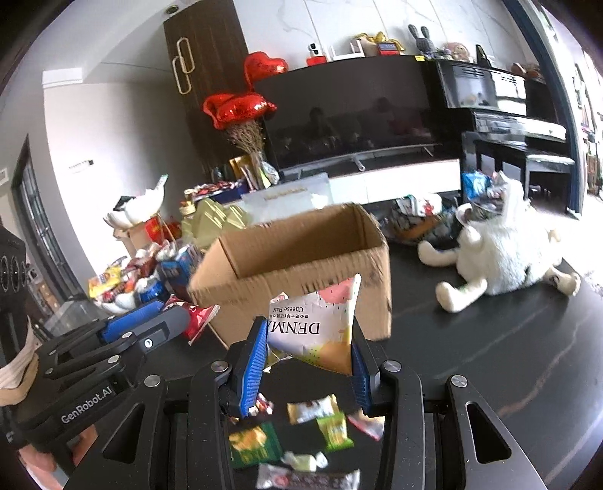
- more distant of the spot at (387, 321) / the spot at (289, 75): the spot at (289, 75)
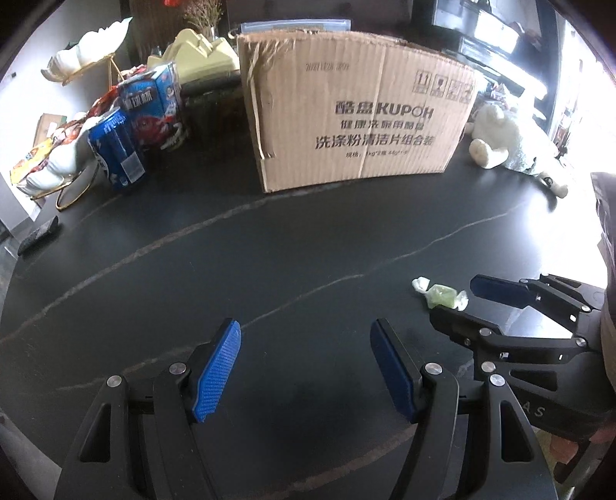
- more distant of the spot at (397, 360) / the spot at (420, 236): the spot at (420, 236)
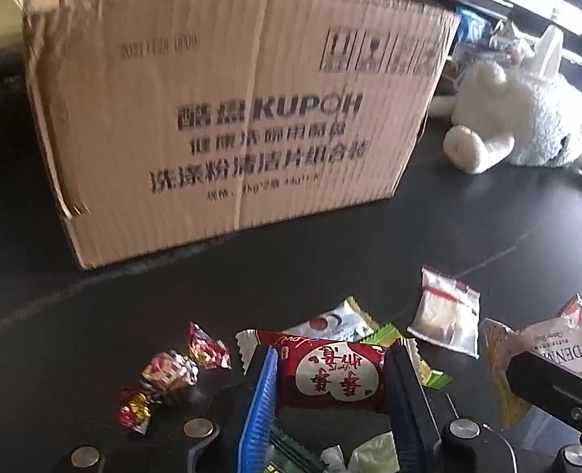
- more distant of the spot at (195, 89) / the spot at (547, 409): the spot at (195, 89)
